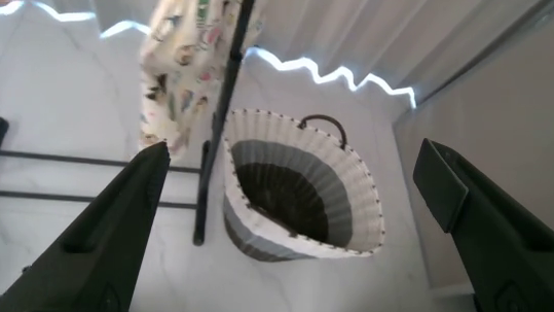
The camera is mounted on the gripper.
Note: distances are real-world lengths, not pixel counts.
1. If I drew a straight line from point (84, 78) to point (307, 50), how long would it be?
0.96 m
2. If I drew a straight line from point (417, 99) to point (25, 258), how long would it be?
1.78 m
3. If I drew a straight line from point (244, 154) to point (101, 89), how long would it be?
0.65 m
4. Please tell me the depth of point (84, 78) as seen from the camera.
1.27 m
5. How far off is point (101, 89) from whoever took this picture?
1.28 m
